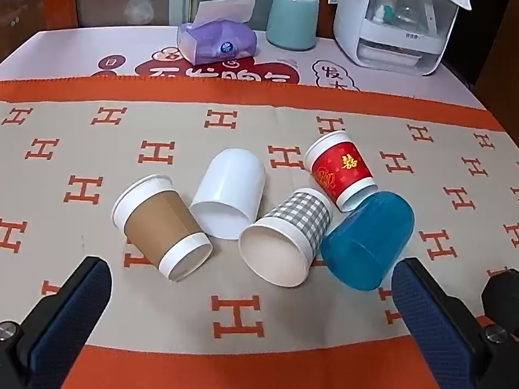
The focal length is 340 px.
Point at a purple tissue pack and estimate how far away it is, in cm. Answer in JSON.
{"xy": [217, 41], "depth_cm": 59.9}
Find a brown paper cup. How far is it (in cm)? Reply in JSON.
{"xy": [150, 210], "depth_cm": 29.0}
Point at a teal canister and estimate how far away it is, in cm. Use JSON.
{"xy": [292, 22], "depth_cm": 66.0}
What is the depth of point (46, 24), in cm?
71.1
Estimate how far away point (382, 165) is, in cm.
45.9
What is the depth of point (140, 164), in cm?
41.1
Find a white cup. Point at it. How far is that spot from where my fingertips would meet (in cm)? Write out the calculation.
Where the fingertips would meet: pixel (246, 253), depth ≈ 13.1 cm
White cup: pixel (226, 203), depth ≈ 30.9 cm
Ahead = object depth - fingertip depth = 30.9 - 13.1 = 17.8 cm
Right of the fingertips ≈ -1.9 cm
Down from the fingertips ≈ 0.0 cm
Distance = sqrt(ahead^2 + right^2 + down^2) = sqrt(17.8^2 + (-1.9)^2 + 0.0^2) = 17.9 cm
